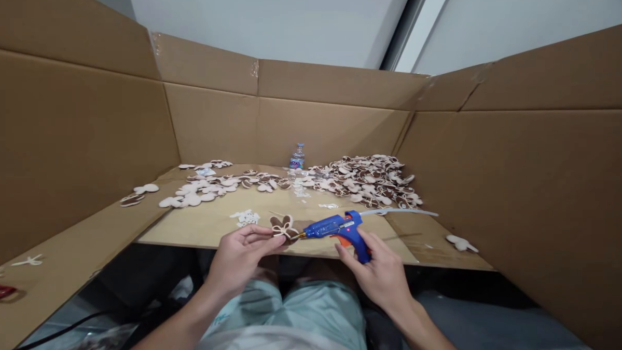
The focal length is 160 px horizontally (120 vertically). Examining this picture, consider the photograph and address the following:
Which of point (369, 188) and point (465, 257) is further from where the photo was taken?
point (369, 188)

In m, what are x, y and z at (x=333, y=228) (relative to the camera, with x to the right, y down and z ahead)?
(0.034, 0.112, 0.270)

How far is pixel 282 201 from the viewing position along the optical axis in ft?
1.864

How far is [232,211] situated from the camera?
1.538 ft

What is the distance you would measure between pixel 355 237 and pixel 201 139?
0.784 metres

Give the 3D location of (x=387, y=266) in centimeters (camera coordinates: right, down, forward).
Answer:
(10.1, 16.3, 24.4)

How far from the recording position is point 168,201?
0.422 metres

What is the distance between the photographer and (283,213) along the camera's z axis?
0.509 meters

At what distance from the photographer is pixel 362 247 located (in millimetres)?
279

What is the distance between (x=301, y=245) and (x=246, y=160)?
2.082 ft

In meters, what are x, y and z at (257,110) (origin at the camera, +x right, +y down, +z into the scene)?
(-0.253, -0.402, 0.723)

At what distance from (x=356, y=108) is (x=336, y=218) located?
2.442 ft

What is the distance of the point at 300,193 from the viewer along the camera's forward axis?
643 millimetres

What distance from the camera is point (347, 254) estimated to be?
264 millimetres

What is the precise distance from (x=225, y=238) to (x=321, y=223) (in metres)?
0.150

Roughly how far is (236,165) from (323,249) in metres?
0.642

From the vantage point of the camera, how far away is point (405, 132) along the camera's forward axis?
0.816 metres

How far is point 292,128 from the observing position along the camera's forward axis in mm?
794

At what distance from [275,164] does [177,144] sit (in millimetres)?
470
